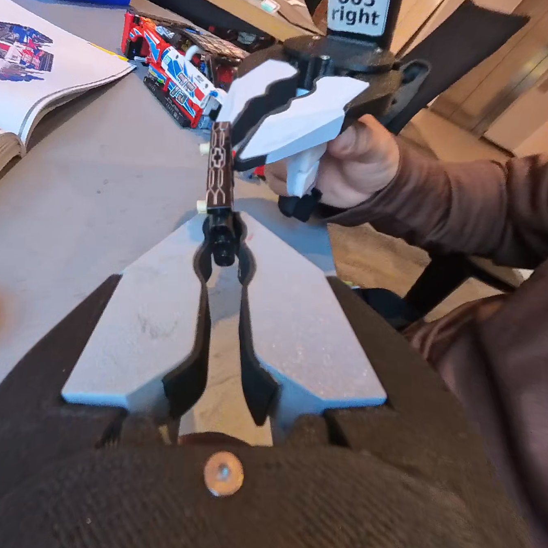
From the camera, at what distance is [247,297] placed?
0.090m

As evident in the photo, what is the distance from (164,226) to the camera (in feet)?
0.778

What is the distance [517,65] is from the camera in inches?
199.41

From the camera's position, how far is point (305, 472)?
2.14 inches

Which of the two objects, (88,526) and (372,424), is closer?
(88,526)

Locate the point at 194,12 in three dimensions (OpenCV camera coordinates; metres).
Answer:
(-0.170, -0.560, 0.632)

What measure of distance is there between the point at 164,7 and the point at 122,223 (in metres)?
0.683

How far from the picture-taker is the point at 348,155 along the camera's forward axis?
0.748 ft

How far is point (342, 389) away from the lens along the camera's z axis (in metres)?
0.071

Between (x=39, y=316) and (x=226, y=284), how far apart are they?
11.7cm

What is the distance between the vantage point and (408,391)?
7.3cm

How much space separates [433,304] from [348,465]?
564 mm

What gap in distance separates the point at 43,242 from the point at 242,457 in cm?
18.8

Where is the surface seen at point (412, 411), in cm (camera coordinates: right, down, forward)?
(2.5, 2.5, 6.9)

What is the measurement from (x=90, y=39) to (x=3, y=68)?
0.186m

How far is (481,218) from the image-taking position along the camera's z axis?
1.194 ft

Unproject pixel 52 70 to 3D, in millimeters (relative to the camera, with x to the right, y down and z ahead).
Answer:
(-215, -198, 273)

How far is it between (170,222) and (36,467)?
209 mm

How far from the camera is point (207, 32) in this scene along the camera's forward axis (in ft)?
2.063
